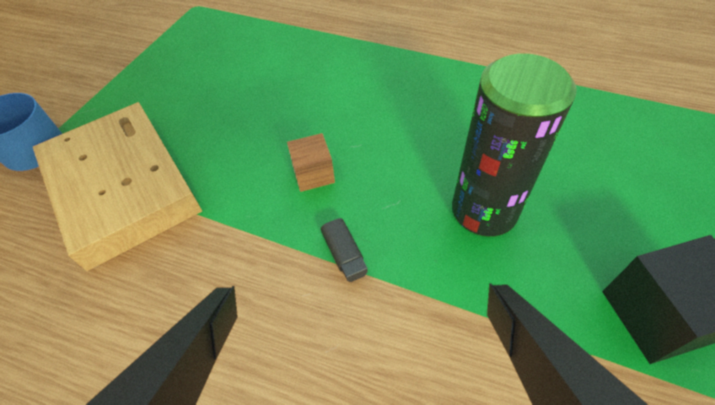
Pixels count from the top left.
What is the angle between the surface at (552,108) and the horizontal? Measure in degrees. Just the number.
46
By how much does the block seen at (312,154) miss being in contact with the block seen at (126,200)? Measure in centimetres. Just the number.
8.3
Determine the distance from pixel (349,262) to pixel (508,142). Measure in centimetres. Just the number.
13.9
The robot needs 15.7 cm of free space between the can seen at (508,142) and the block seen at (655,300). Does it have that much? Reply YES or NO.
NO
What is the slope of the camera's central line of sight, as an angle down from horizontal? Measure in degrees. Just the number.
54
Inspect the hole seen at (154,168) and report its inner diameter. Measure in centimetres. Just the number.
0.7
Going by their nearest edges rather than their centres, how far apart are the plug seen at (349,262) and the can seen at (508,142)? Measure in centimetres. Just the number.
8.2
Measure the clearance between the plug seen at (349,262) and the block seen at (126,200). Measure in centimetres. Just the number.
10.6
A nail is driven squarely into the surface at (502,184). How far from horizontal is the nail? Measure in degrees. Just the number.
0
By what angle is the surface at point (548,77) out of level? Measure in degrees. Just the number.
0
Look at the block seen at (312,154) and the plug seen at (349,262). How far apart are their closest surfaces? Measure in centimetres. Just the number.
4.6
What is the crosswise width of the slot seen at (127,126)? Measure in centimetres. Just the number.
0.9
